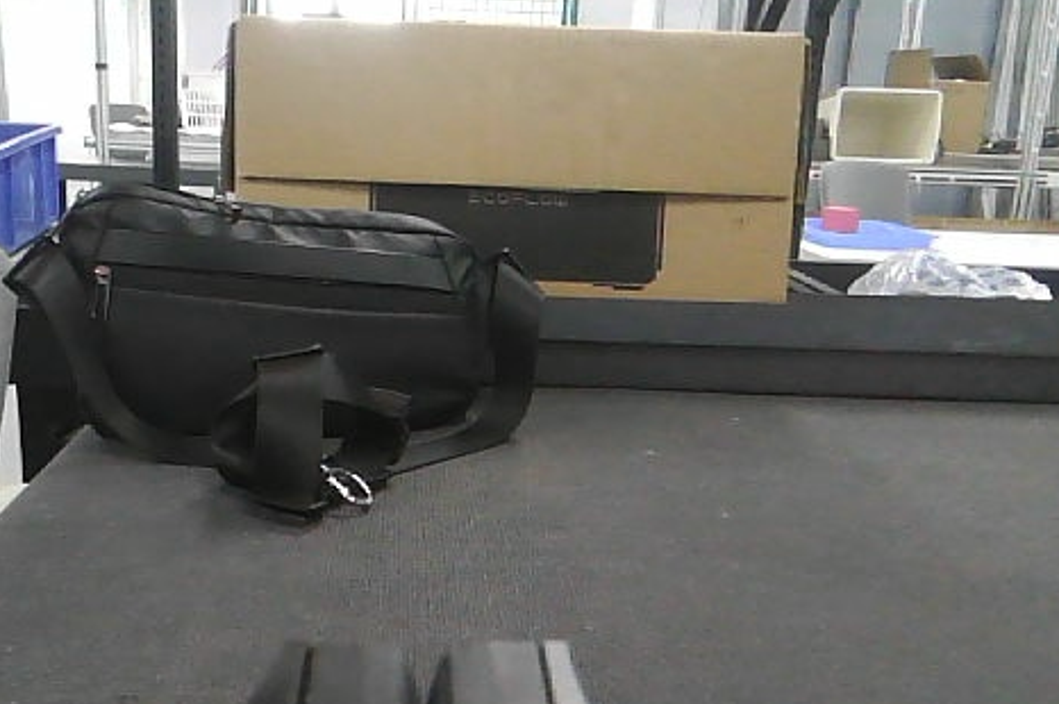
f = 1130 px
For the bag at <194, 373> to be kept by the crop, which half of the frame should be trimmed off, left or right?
right

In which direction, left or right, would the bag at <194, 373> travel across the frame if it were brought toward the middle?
right

